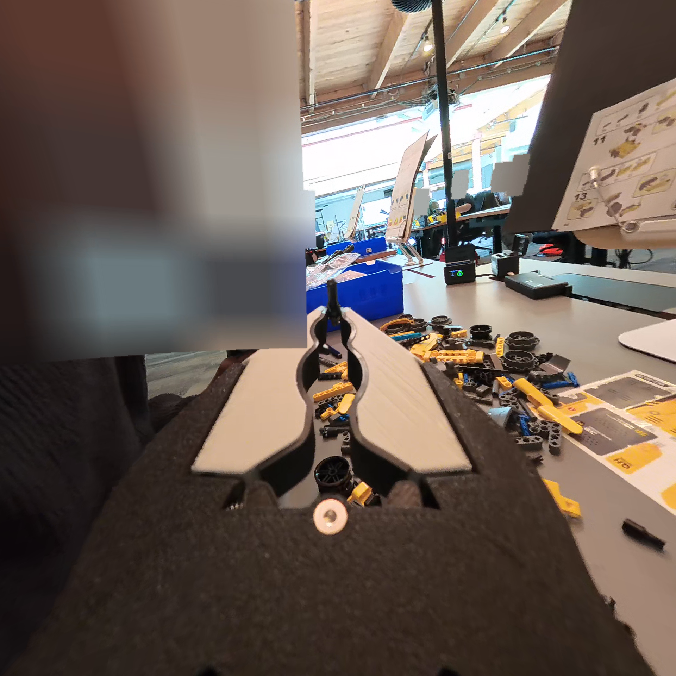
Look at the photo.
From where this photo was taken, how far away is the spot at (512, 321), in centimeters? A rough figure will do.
46 cm
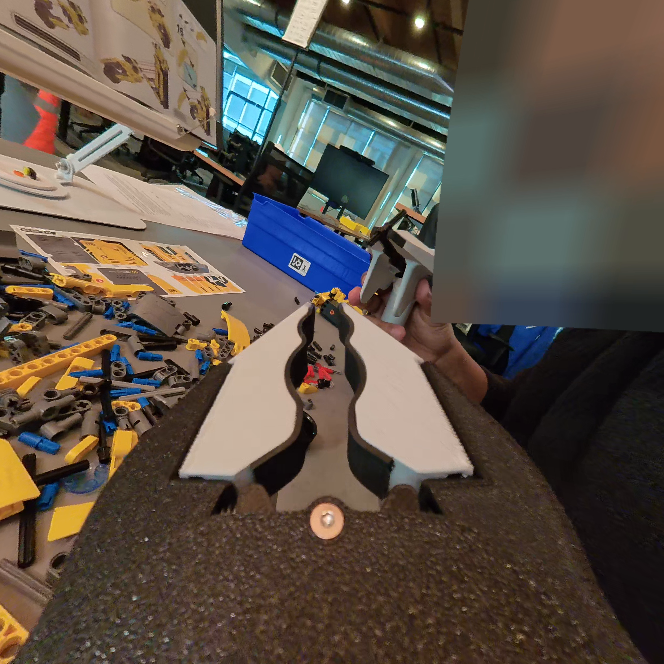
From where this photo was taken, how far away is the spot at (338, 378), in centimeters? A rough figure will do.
34 cm
